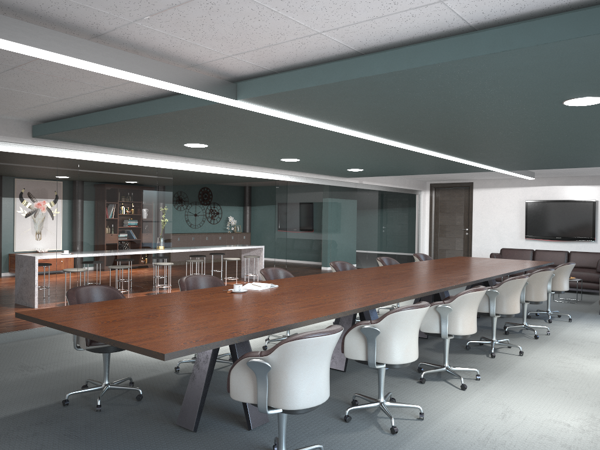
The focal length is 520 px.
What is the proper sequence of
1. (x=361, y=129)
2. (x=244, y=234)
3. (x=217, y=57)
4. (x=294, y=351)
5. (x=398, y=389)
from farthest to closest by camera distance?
1. (x=244, y=234)
2. (x=361, y=129)
3. (x=398, y=389)
4. (x=217, y=57)
5. (x=294, y=351)

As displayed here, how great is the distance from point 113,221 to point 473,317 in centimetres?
412

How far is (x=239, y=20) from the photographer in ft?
8.01

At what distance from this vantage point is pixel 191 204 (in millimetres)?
14380

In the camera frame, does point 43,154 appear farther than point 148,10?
Yes

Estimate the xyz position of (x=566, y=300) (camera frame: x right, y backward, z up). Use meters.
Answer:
(4.35, -8.47, -1.23)

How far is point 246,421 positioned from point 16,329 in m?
3.20

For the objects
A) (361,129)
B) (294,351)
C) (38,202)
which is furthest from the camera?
(38,202)

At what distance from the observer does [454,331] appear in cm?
394

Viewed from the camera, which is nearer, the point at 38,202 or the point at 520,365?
the point at 520,365

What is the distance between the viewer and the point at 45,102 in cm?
430

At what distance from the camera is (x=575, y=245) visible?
1044 cm

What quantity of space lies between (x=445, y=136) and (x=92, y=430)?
3654 millimetres

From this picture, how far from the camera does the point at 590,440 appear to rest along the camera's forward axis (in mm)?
3030

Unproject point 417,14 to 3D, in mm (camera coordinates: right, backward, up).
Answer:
(529, -2341, 946)

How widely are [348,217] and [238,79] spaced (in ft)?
21.7

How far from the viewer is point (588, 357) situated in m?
4.89

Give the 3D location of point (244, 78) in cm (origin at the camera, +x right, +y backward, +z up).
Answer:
(-37, -345, 97)

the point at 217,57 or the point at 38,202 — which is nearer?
the point at 217,57

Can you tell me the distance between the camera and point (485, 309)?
4.92 meters

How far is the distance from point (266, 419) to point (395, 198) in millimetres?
8726

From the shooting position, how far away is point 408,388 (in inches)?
154

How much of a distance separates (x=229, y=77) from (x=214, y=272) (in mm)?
8798
